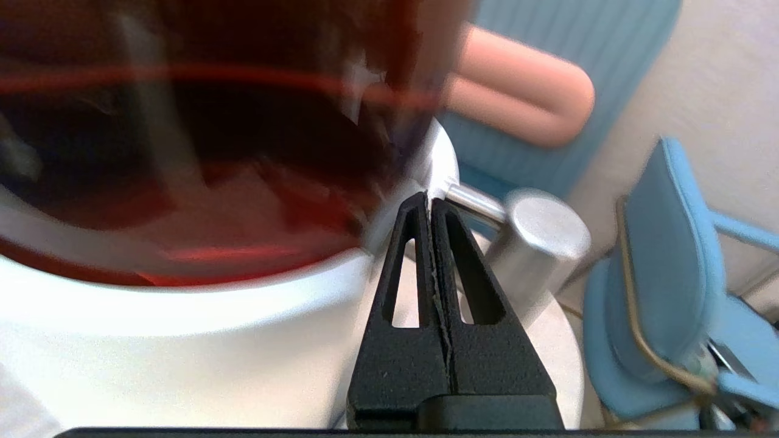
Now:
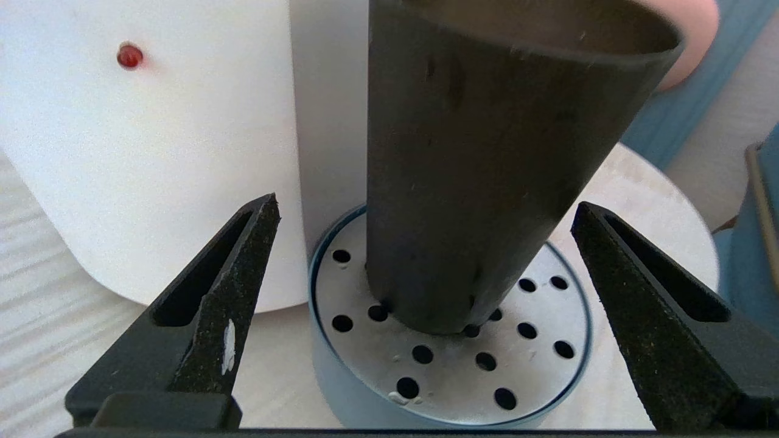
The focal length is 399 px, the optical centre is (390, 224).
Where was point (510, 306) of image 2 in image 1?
out of view
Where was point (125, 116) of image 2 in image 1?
out of view
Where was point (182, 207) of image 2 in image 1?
out of view
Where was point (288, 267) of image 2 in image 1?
out of view
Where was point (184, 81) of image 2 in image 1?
out of view
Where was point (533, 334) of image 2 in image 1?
out of view
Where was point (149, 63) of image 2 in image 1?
out of view
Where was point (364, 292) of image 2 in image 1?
out of view
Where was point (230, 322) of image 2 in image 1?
on the gripper
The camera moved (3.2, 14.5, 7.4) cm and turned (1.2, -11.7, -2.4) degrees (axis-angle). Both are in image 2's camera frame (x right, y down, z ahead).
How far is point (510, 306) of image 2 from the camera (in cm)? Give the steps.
Match in image 1: out of view, so can't triangulate
Depth ≈ 16.4 cm
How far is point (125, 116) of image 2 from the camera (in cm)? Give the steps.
Match in image 1: out of view, so can't triangulate
Depth ≈ 11.4 cm
